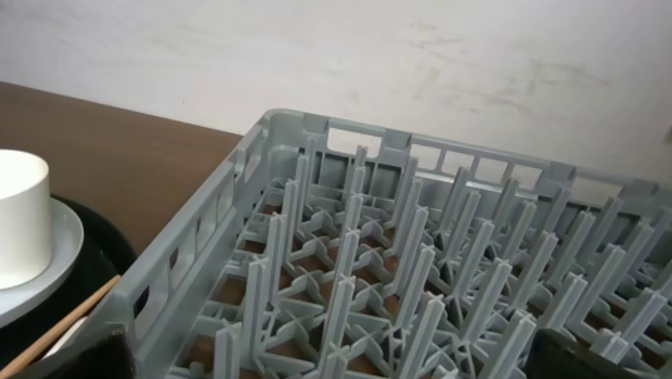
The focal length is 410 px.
The photo places the point at <331, 119> at a depth of 47.1 cm.
Measured from the camera, the point at <433, 364> is 28.3 cm away.
From the lens, the point at <404, 339> is about 30.6 cm away.
The camera sees the point at <16, 33> at a depth of 63.5 cm.
The z-distance from the camera to the point at <278, 122> is 46.1 cm.
The depth of the point at <147, 374> is 21.9 cm.
The range from the camera to the point at <617, 229> is 47.4 cm.
